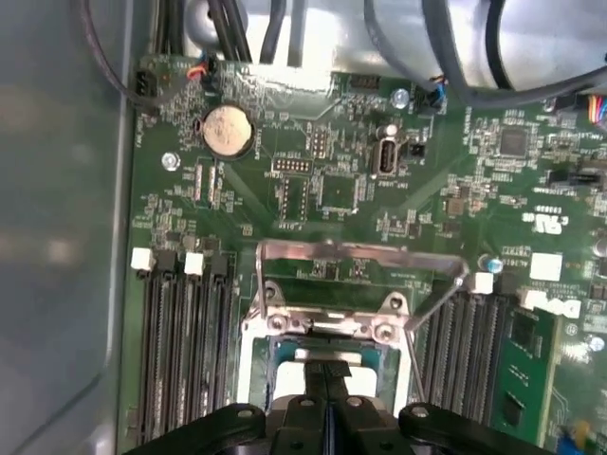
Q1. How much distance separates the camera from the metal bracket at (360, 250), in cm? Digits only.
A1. 16.5

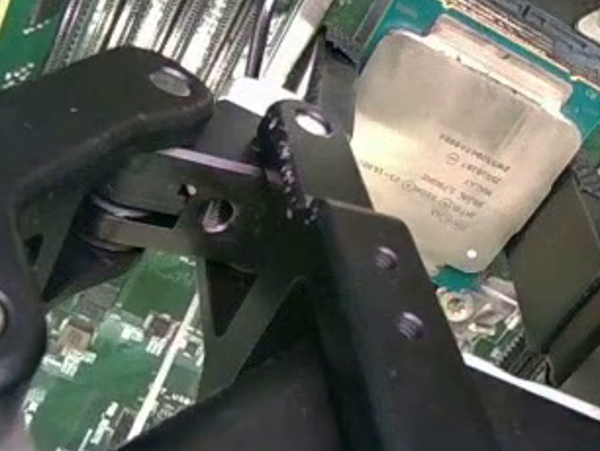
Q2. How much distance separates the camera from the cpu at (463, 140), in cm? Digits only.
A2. 14.2

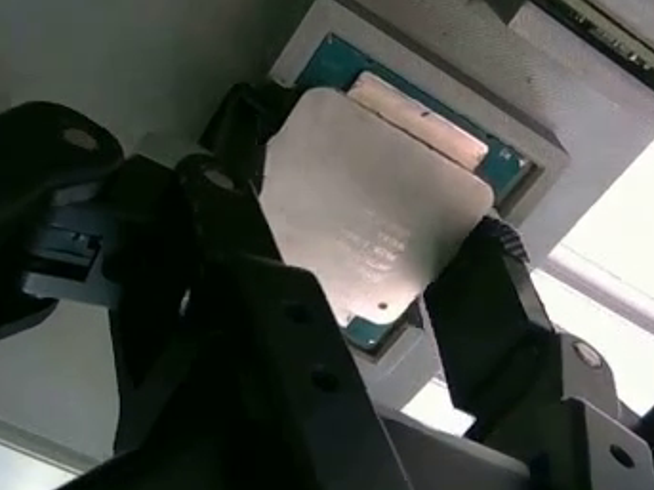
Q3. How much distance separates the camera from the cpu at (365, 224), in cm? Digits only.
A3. 14.6

